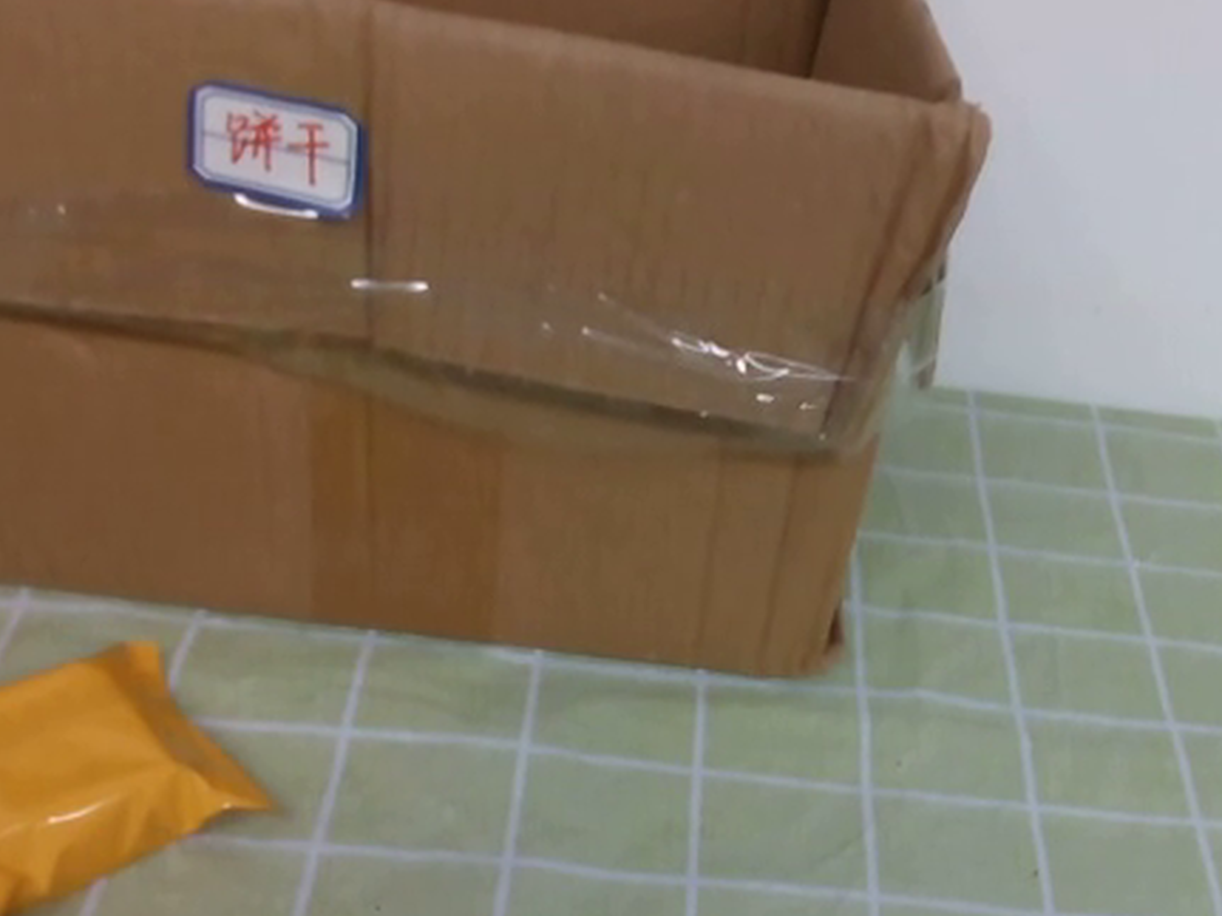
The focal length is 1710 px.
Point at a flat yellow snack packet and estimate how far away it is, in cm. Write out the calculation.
Location: (43, 775)
Opposite edges: (16, 682), (104, 879)
Size in the image = √((104 − 16)² + (879 − 682)²) = 216 px
Real size ≈ 5.6 cm
Depth = focal length × real size / size in the image = 1710 × 5.6 / 216 = 44.3 cm
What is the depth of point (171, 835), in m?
0.44
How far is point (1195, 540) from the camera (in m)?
0.62
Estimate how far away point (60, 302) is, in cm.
42.9
